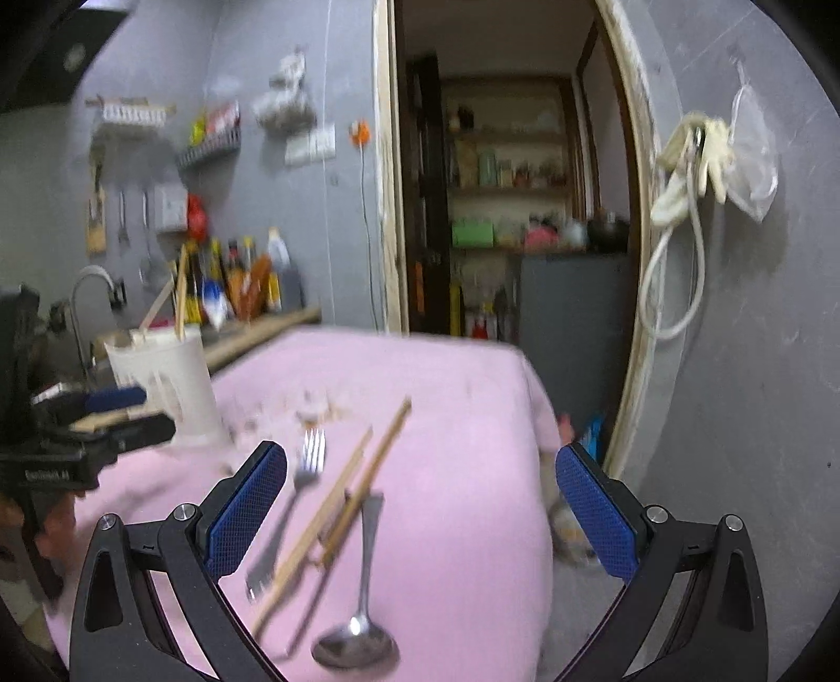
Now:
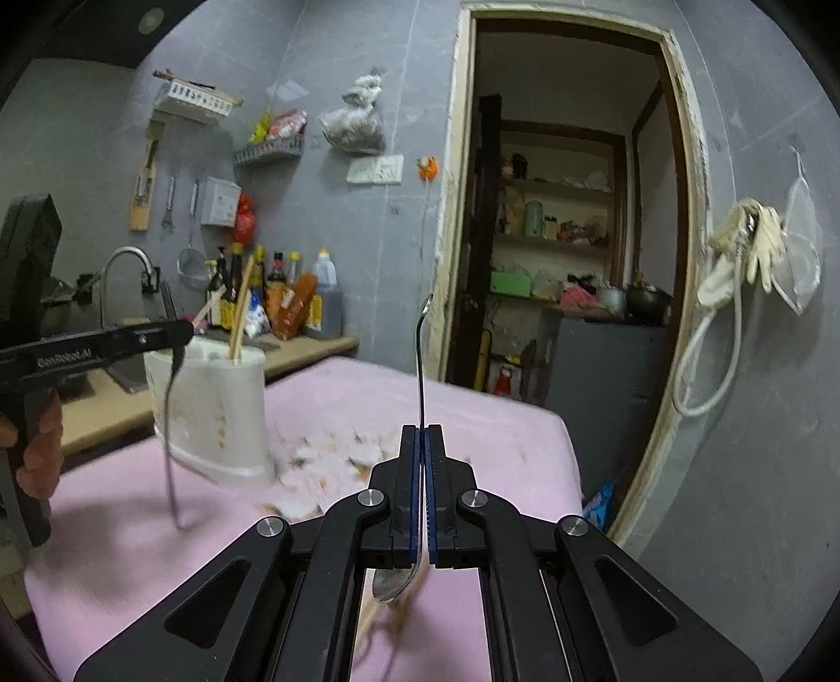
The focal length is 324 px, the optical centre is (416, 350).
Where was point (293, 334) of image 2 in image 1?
[256, 315]
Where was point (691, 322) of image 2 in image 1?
[651, 244]
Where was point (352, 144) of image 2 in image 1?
[284, 125]
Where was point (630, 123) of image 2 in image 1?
[573, 61]
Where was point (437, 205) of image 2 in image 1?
[374, 168]
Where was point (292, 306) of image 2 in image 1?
[251, 289]
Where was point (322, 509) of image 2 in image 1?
hidden
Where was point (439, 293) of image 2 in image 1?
[389, 251]
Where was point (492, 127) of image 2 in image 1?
[431, 84]
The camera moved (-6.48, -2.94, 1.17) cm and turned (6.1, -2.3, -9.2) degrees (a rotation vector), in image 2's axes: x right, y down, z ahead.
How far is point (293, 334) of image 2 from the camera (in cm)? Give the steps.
Match in image 1: (256, 315)
Lens distortion: too large to triangulate
Depth ≈ 86.4 cm
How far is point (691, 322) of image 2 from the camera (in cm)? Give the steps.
Match in image 1: (651, 244)
Lens distortion: too large to triangulate
Depth ≈ 62.3 cm
